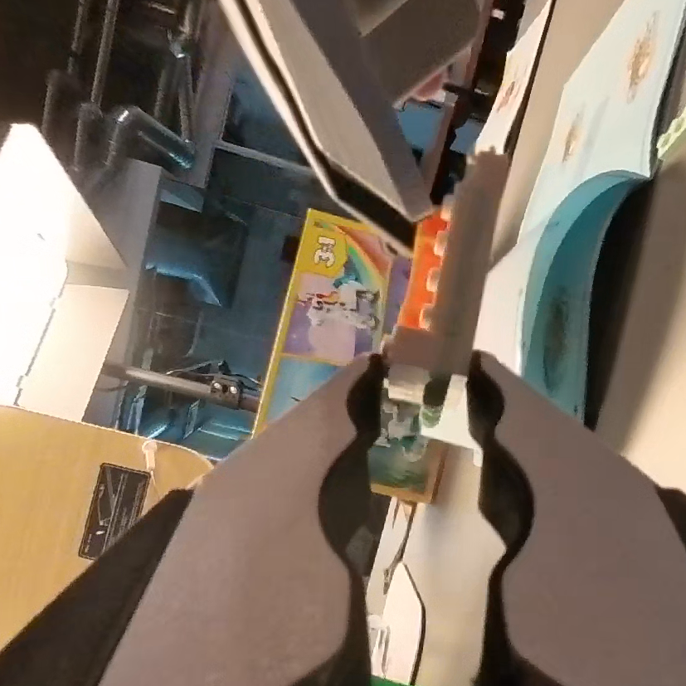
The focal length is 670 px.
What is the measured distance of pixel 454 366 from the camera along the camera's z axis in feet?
0.418

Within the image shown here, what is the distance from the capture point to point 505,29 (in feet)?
9.304

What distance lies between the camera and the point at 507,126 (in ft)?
1.944

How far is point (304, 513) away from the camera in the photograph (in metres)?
0.090

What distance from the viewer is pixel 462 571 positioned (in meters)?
0.359

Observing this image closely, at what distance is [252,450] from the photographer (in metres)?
0.104

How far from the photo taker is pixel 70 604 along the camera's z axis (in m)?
0.079
